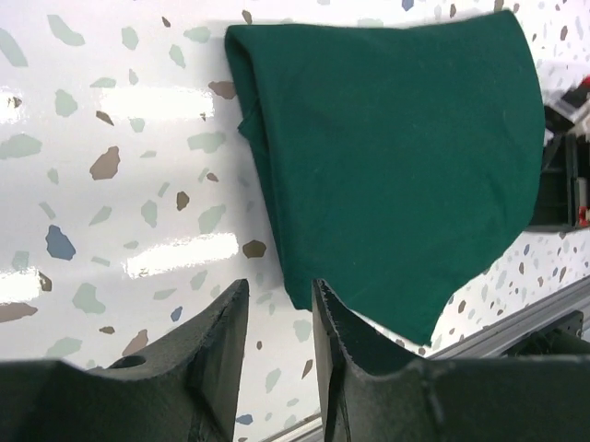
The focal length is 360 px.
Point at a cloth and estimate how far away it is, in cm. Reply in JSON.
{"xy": [396, 138], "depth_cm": 25.8}
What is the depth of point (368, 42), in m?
0.256
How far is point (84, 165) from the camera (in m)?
0.205
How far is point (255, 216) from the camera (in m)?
0.266
